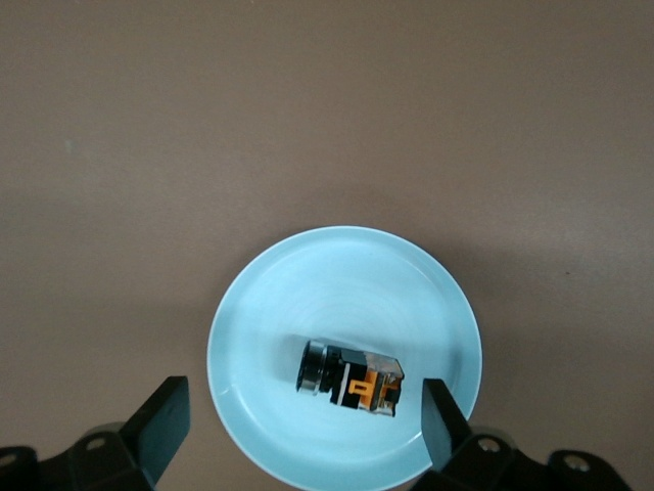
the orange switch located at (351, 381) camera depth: 0.250 m
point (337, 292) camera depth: 0.279 m
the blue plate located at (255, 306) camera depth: 0.279 m
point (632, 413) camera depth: 0.285 m
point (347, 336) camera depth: 0.281 m
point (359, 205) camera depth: 0.280 m
